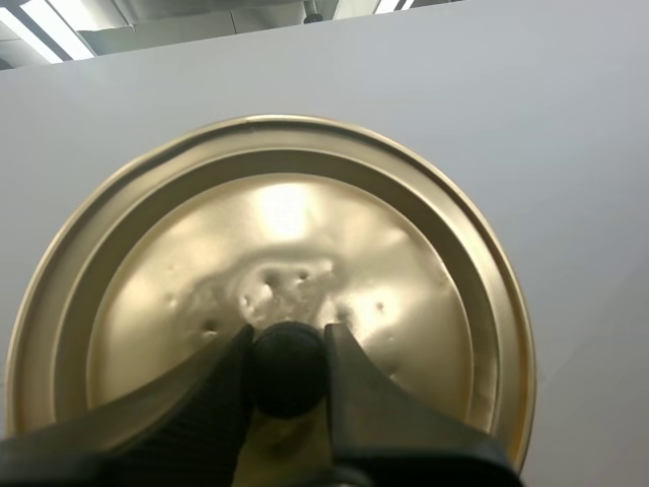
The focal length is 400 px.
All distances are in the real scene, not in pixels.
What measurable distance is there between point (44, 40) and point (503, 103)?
2.519m

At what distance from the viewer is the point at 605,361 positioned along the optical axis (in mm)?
481

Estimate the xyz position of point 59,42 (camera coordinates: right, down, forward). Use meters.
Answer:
(-1.458, -1.073, 2.090)

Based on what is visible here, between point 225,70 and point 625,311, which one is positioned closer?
point 225,70

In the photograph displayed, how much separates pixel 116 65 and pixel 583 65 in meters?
0.479

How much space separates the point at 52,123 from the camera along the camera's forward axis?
0.305 meters

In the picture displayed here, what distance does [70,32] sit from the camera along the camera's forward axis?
6.841 feet

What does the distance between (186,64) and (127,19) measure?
2.567 metres

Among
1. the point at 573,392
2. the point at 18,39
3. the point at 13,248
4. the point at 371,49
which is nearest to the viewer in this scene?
the point at 13,248

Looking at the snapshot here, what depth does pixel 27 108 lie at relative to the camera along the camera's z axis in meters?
0.306

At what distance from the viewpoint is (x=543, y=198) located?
46.2 centimetres

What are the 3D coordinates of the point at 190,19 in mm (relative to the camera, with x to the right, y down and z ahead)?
(-898, -1414, 2478)

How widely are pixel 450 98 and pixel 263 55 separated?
176 mm

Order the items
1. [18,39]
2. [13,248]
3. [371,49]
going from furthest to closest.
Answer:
[18,39], [371,49], [13,248]

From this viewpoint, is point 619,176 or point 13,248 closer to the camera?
point 13,248

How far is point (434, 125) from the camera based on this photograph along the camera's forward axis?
366mm

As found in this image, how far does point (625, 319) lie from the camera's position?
1.583 ft

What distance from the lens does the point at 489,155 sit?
1.463ft

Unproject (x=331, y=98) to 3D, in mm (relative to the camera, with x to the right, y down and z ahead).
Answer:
(-1, -125, 344)

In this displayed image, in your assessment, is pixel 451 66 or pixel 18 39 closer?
pixel 451 66

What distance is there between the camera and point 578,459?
481 mm

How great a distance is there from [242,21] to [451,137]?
9.097 feet

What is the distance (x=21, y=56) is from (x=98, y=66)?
8.387 ft
